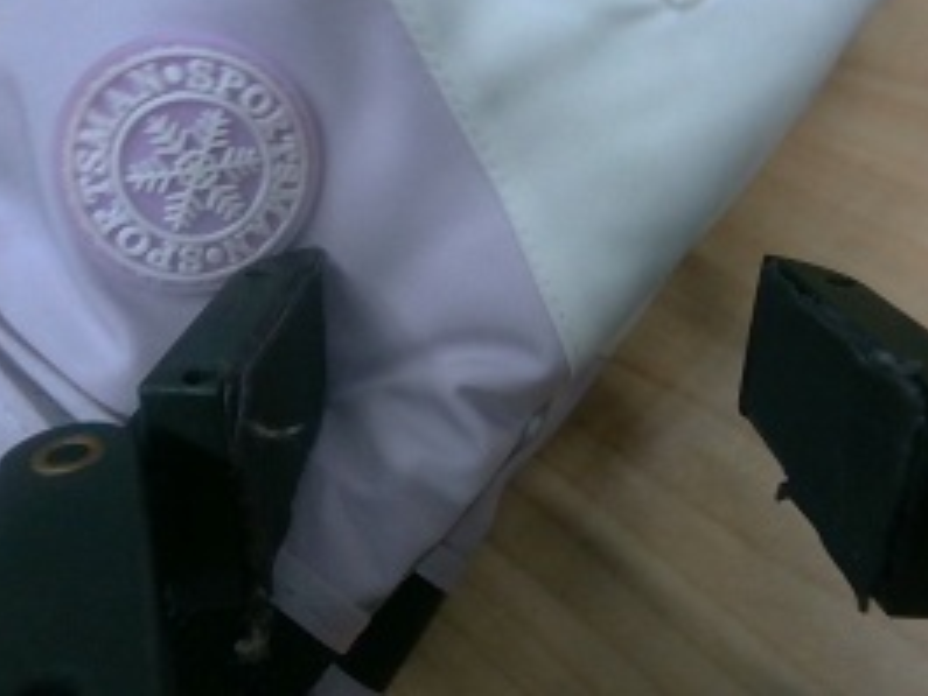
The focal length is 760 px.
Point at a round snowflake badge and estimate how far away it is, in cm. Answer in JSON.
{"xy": [187, 162], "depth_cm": 8.7}
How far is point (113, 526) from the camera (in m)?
0.055
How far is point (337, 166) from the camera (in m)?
0.091
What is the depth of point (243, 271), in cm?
9.0
